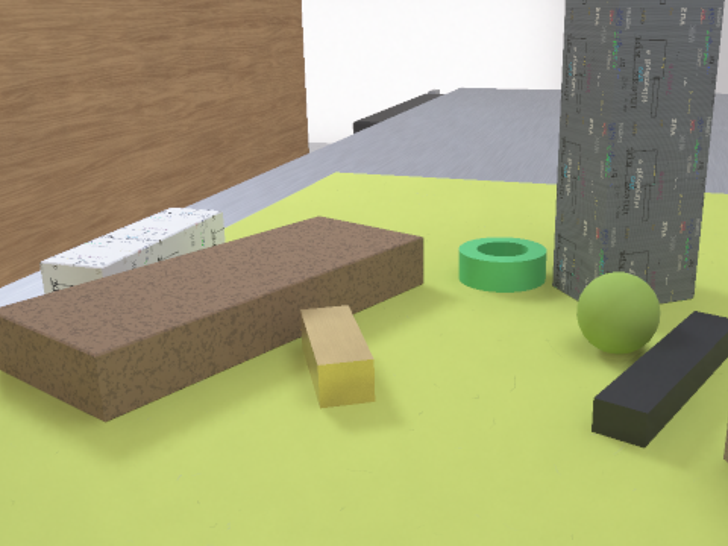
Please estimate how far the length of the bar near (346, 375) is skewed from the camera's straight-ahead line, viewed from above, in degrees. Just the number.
10
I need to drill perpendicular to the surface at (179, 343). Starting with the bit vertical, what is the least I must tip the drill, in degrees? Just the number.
90
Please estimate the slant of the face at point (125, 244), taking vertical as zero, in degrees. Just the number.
90
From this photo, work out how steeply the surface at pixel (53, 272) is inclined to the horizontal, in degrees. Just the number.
89
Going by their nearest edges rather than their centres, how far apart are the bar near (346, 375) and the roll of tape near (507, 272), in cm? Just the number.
10.6
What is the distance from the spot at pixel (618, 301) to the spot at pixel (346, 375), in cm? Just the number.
13.1
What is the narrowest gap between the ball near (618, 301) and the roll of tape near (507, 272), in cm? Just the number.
7.5
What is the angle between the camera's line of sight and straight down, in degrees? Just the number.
72
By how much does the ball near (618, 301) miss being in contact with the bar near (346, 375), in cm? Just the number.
10.6
